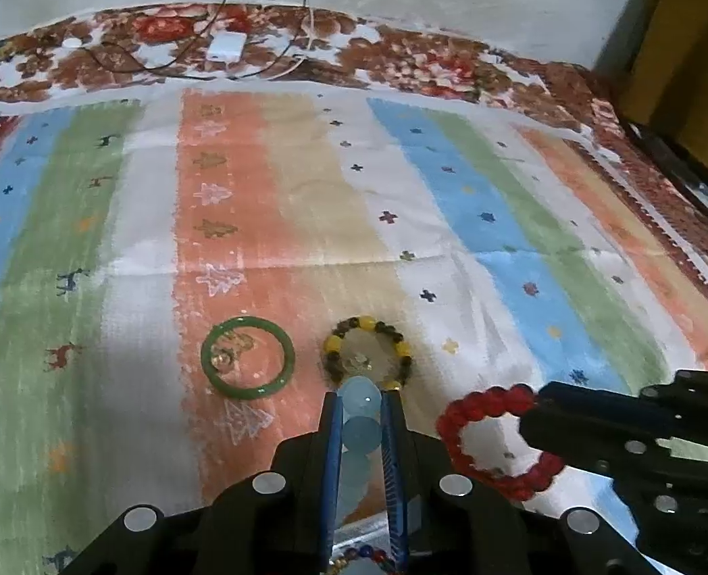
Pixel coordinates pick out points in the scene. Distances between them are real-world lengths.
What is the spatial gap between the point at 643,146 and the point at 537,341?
3.269 feet

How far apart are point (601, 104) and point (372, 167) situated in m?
0.926

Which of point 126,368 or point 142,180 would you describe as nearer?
point 126,368

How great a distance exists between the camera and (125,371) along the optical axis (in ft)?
0.907

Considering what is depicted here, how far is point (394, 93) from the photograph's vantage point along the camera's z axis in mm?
757

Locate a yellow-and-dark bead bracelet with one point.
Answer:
(367, 355)

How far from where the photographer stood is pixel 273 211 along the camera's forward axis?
44.2 centimetres

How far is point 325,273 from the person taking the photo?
393 millimetres

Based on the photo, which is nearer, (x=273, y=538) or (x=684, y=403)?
(x=273, y=538)

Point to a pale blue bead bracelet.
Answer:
(359, 434)

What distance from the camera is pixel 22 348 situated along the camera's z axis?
0.258 metres

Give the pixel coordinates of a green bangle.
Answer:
(248,357)

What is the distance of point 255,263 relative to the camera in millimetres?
383

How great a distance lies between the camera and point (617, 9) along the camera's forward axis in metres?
0.959

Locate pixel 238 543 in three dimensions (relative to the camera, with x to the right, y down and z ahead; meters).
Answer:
(-0.020, 0.044, 0.060)

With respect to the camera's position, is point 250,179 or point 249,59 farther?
point 249,59

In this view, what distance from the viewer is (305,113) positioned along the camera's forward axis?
24.18 inches

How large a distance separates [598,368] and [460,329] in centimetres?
17.3

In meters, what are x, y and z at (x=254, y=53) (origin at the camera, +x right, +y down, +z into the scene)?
(-0.203, -0.479, 0.735)

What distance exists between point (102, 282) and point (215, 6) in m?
0.793

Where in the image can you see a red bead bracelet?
(488, 439)

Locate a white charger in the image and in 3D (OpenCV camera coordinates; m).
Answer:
(227, 46), at (-0.261, -0.498, 0.724)
